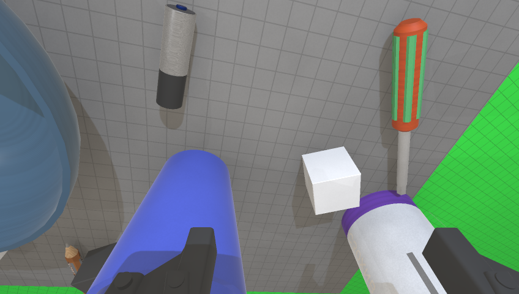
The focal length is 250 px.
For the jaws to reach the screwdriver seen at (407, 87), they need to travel 2.4 inches right, 1.3 inches up and 3.0 inches forward.
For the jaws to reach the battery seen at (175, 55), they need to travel 2.5 inches left, 2.1 inches up and 2.6 inches forward.
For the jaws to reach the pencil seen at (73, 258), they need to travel 7.2 inches left, 4.5 inches down and 2.8 inches forward.
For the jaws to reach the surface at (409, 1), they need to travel 2.2 inches right, 3.0 inches up and 3.5 inches forward.
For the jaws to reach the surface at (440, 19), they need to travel 3.0 inches right, 2.6 inches up and 3.6 inches forward.
